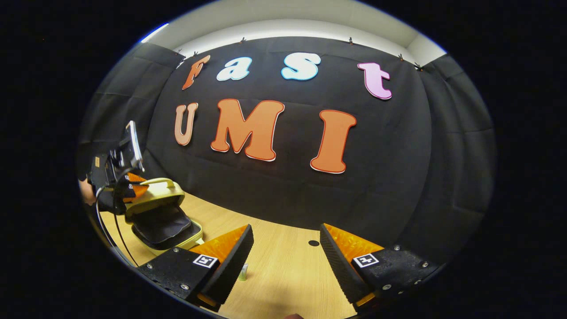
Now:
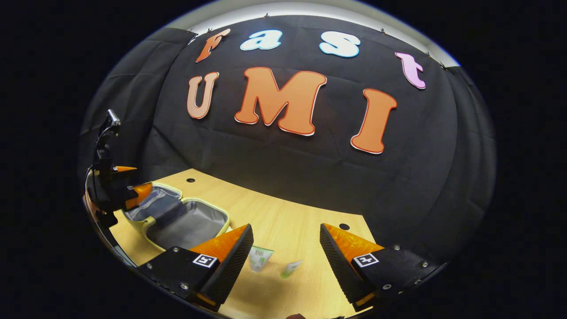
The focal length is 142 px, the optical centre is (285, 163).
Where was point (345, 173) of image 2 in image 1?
[309, 193]
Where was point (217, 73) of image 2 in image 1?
[197, 104]
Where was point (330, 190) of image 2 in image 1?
[297, 209]
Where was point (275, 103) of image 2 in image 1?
[241, 132]
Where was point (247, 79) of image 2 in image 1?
[220, 111]
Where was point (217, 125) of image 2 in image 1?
[198, 152]
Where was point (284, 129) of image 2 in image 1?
[250, 156]
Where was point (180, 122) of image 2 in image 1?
[168, 146]
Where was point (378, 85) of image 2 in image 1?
[335, 104]
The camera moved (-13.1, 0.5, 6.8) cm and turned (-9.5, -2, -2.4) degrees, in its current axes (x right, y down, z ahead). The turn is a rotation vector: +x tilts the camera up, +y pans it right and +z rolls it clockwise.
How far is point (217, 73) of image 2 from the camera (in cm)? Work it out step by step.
In image 1: (197, 104)
Lens distortion: too large to triangulate
Depth ≈ 53.9 cm
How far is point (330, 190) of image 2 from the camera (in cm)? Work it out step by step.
In image 1: (297, 209)
Lens distortion: too large to triangulate
Depth ≈ 61.1 cm
